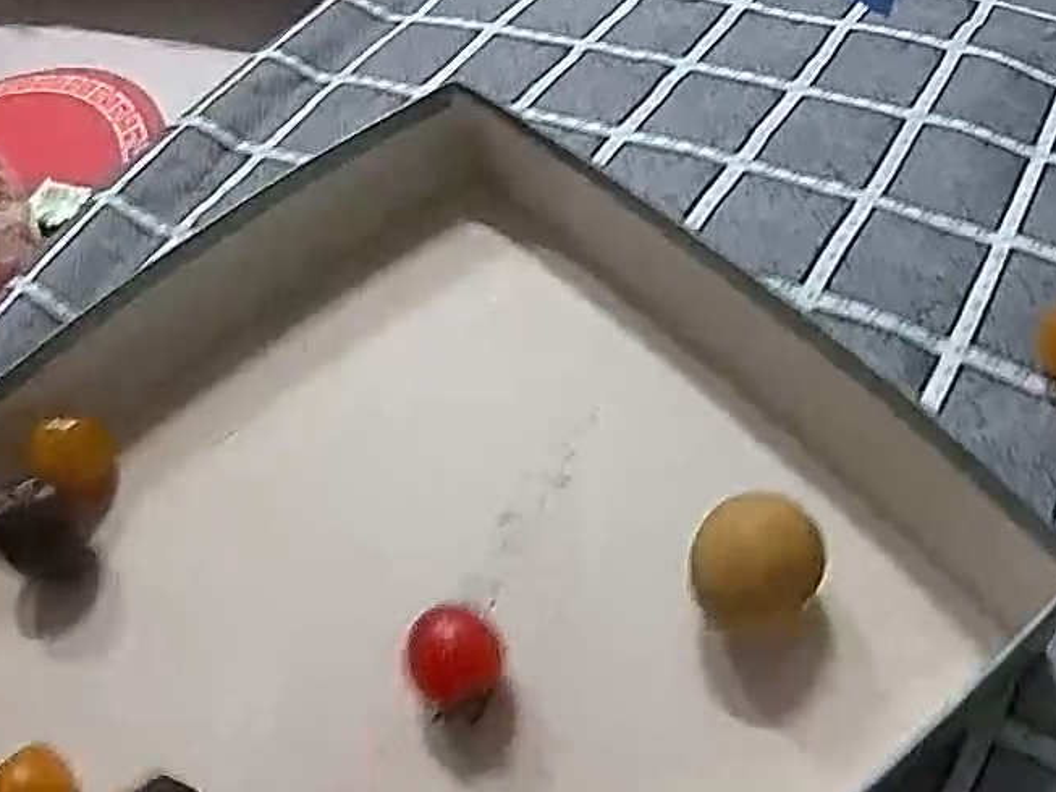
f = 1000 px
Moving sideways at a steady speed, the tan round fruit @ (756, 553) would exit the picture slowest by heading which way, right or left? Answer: left
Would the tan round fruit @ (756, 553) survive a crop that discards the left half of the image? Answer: yes
